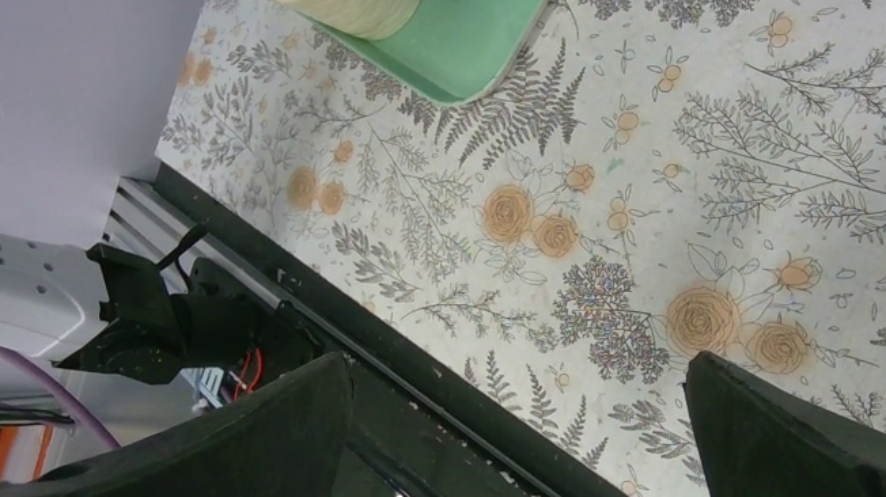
[request] Check: the green tray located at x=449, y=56 lies to the left of the end effector?
a) Yes
b) No
[reply] a)
[request] How far in front of the tool tip does the green tray sit along the approach axis, ignoring sideways offset?
a) 0.60 metres
b) 0.17 metres
c) 0.32 metres
[reply] c)
